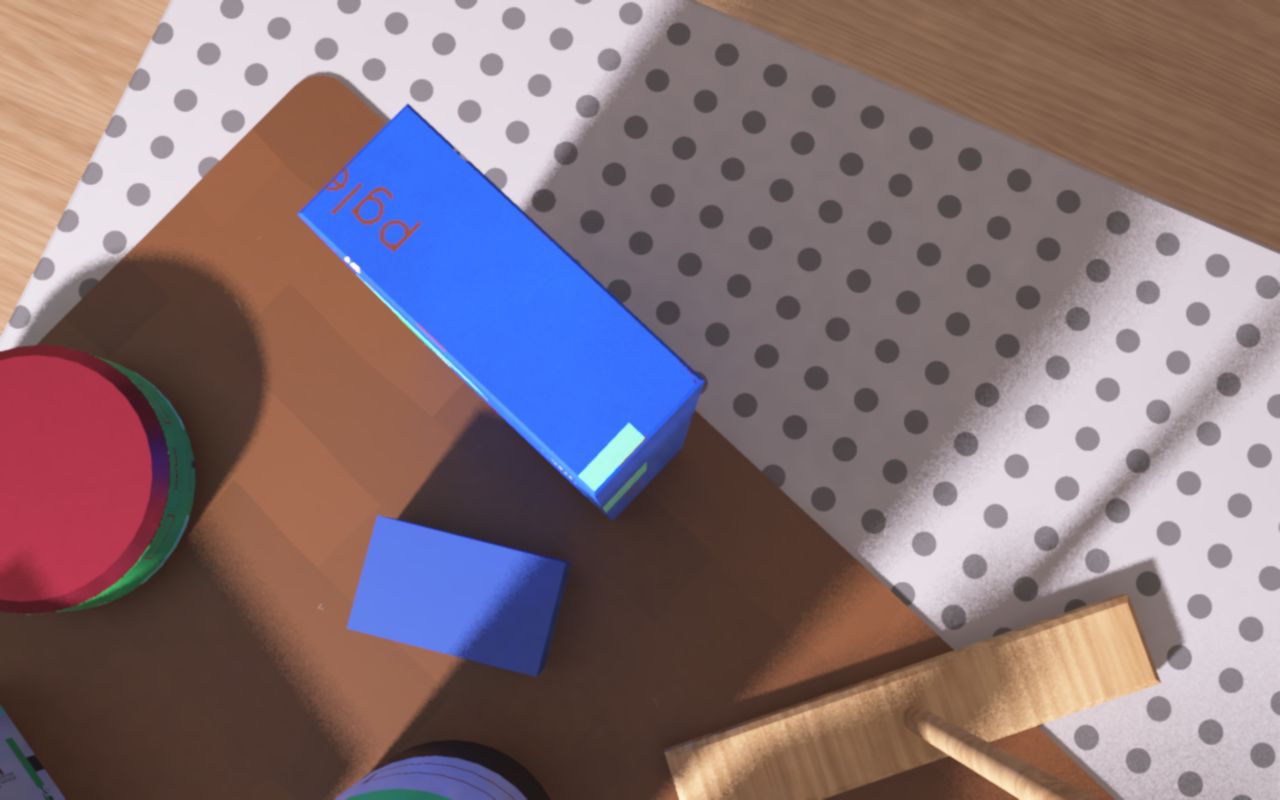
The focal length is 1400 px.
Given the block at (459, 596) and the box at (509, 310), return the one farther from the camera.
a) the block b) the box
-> a) the block
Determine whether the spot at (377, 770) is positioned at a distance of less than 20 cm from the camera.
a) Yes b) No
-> b) No
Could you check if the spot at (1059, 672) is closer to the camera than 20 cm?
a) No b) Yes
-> a) No
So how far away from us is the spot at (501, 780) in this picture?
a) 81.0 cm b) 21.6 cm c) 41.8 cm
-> c) 41.8 cm
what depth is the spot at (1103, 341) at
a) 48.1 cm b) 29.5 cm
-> a) 48.1 cm
